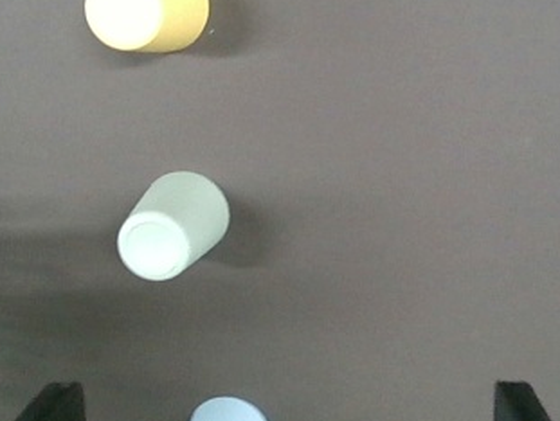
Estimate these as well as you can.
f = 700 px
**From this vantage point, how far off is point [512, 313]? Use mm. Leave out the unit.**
597

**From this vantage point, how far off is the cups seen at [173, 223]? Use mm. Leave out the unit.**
525

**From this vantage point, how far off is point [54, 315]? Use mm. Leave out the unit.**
672

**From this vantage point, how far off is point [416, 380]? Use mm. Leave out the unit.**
633

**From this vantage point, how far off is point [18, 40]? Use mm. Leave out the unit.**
591

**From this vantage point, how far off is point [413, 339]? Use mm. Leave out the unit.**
620

